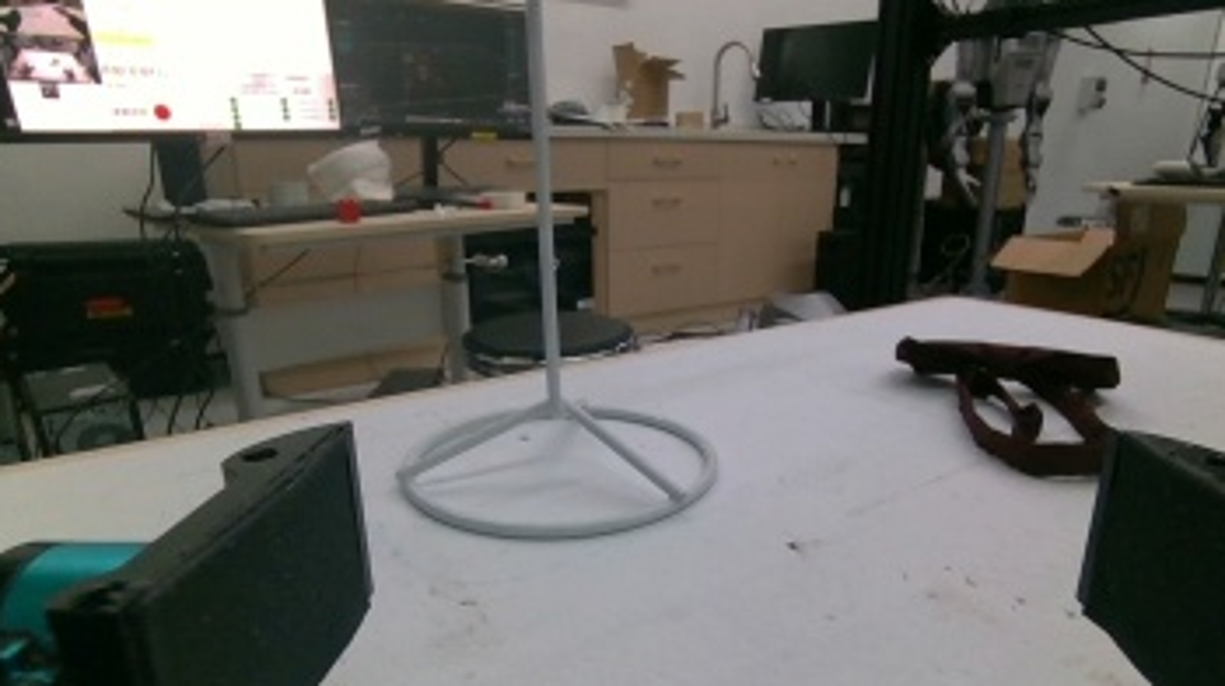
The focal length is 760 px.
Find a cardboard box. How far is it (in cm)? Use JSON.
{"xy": [1083, 271], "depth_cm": 210.0}
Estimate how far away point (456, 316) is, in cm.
204.0
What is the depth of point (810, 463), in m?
0.348
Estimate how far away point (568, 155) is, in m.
2.829
